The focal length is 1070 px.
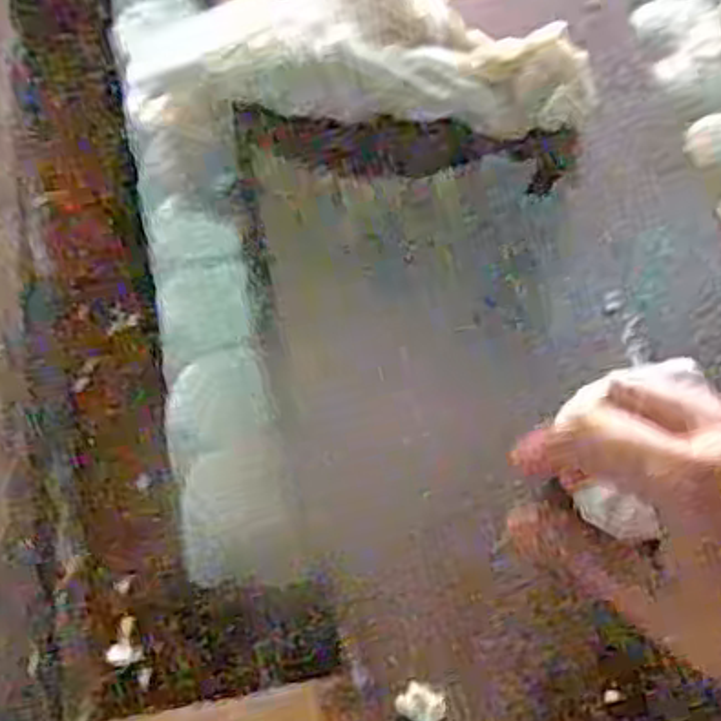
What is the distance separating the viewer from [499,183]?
0.550 metres

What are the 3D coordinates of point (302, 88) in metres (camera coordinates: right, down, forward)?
(-0.028, -0.133, 0.568)

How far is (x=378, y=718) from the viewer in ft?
1.290

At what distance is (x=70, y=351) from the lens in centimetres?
57.0

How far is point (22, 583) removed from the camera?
483 mm

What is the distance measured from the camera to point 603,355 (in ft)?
1.611

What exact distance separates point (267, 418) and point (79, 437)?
3.83 inches

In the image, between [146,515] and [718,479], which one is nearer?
[718,479]

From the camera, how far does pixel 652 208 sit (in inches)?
20.91

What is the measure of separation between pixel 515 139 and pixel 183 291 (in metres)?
0.184

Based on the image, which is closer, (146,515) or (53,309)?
(146,515)

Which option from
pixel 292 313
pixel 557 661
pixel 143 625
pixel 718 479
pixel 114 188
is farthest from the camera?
pixel 114 188

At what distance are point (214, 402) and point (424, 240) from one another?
131 millimetres

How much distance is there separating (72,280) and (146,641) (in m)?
0.215

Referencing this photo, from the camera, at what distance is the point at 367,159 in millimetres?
566

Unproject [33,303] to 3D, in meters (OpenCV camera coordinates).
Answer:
(-0.167, -0.026, 0.581)

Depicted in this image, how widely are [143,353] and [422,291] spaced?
0.157 m

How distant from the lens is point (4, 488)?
507 millimetres

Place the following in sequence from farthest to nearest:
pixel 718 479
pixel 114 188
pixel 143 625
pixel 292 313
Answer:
1. pixel 114 188
2. pixel 292 313
3. pixel 143 625
4. pixel 718 479

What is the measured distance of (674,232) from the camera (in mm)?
524

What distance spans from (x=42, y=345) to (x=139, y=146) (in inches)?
5.25

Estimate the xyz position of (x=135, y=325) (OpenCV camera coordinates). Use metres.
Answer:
(-0.119, -0.016, 0.595)
